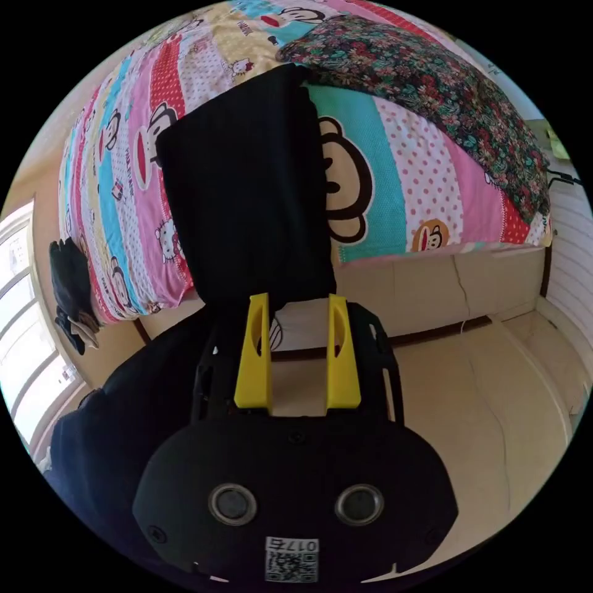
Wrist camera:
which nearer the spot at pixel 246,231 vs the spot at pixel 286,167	The spot at pixel 286,167.
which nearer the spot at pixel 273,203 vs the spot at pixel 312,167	The spot at pixel 312,167.
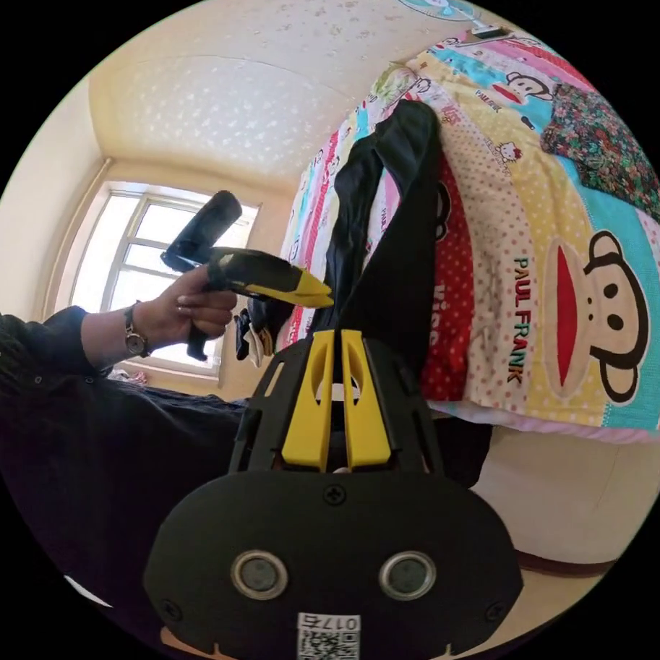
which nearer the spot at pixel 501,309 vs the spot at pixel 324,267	The spot at pixel 501,309.
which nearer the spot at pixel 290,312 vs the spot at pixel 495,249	The spot at pixel 495,249.
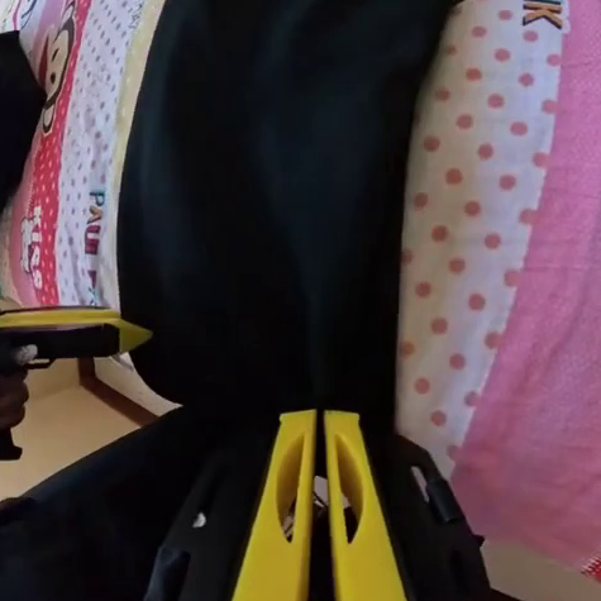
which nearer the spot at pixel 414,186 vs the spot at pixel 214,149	The spot at pixel 414,186.
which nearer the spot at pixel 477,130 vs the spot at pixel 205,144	The spot at pixel 477,130.
